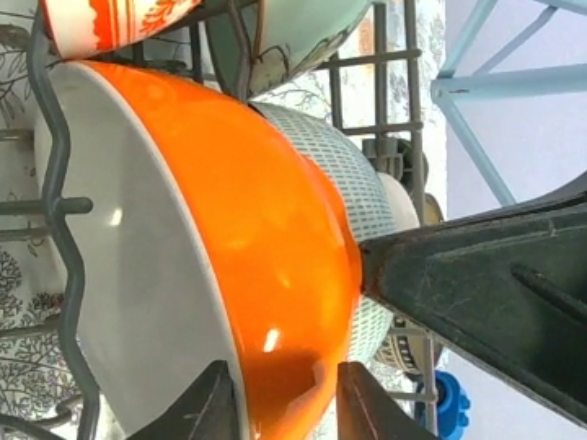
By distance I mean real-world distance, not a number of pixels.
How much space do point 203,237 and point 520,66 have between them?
1.641 ft

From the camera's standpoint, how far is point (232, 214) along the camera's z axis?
136 mm

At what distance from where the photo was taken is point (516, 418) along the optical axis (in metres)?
0.78

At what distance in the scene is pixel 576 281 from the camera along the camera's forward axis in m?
0.17

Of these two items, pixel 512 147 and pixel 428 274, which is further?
pixel 512 147

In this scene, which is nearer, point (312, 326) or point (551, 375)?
point (312, 326)

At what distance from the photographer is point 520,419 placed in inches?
30.51

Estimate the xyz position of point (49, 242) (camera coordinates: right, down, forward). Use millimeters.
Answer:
(-80, 8, 229)

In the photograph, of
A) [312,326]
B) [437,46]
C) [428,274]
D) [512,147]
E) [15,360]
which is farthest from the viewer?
[512,147]

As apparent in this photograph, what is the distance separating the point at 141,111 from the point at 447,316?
85 millimetres

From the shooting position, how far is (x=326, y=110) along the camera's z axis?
1.469 feet

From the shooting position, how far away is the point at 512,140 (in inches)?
30.44

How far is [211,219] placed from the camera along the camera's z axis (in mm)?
132

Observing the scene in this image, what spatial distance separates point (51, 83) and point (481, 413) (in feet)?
2.42

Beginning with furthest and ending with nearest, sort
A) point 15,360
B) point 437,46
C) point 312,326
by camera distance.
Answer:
point 437,46
point 15,360
point 312,326

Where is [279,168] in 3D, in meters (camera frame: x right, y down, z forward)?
(-0.003, -0.011, 0.151)

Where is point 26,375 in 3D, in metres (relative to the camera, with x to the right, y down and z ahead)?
(-0.084, 0.049, 0.217)

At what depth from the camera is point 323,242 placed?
0.496 feet

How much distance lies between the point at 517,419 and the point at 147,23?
734mm

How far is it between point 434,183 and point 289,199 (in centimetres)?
56.8

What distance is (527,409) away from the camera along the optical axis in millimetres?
773

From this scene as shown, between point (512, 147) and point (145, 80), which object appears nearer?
point (145, 80)

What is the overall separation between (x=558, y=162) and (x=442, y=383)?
0.944 ft
